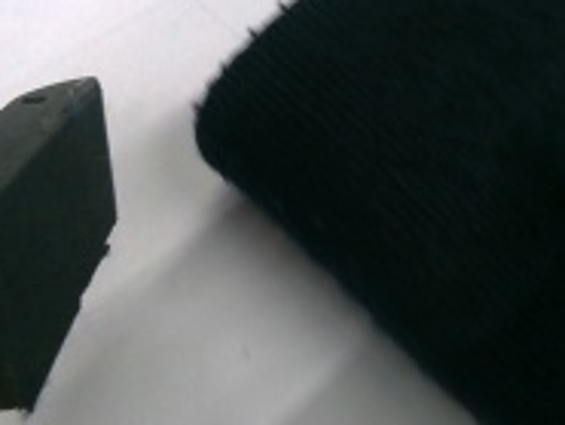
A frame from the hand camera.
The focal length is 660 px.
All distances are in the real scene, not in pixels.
(1) how far apart pixel (114, 16) and pixel (276, 77)
Solution: ~60 mm
(2) What's the distance to pixel (401, 35) from the camera position?
Solution: ~108 mm
(3) Distance of pixel (429, 19) from the lens?
Solution: ~112 mm
(4) I need to know which of pixel (444, 160) and pixel (114, 16) is farther from the camera.
Solution: Pixel (114, 16)
(5) Tell me the distance from the camera to pixel (355, 386).
Solution: ~114 mm
